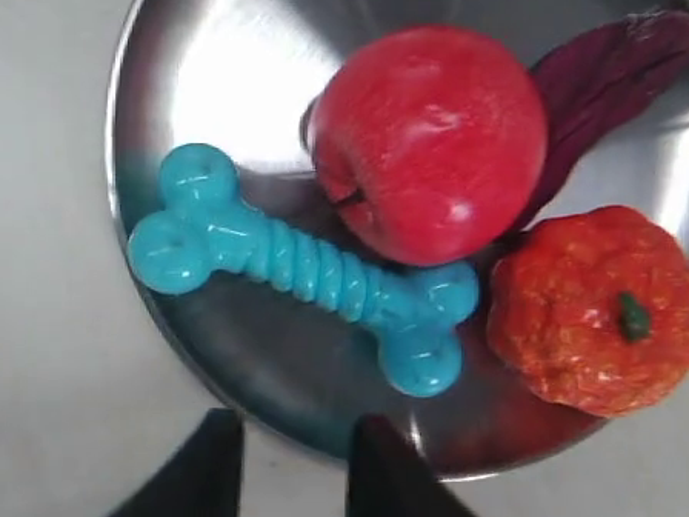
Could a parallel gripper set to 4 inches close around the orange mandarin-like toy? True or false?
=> True
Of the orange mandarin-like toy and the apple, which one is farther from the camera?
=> The orange mandarin-like toy
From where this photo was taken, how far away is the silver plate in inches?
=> About 11.9 inches
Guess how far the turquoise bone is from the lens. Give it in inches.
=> About 11.3 inches
